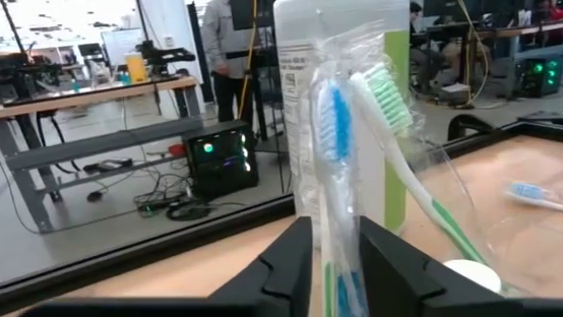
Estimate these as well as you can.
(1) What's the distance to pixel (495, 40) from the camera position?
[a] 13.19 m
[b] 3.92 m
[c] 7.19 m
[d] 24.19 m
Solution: b
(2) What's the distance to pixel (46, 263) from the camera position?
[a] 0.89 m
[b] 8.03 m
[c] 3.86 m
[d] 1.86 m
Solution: d
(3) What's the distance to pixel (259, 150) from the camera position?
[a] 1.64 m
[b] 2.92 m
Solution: b
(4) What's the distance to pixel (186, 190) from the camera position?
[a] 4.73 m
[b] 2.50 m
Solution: b
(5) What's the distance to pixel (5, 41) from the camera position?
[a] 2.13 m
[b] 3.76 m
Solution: b
